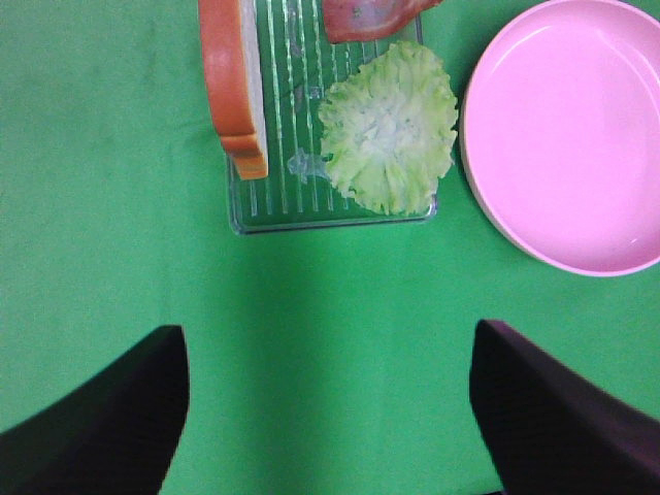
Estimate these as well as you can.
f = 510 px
farther object (the surface at (85,330) | the surface at (594,449))	the surface at (85,330)
the surface at (178,239) depth value	34.5 centimeters
the surface at (178,239) distance from the surface at (594,449)	30.8 centimeters
the surface at (553,153) distance from lens	39.7 centimeters
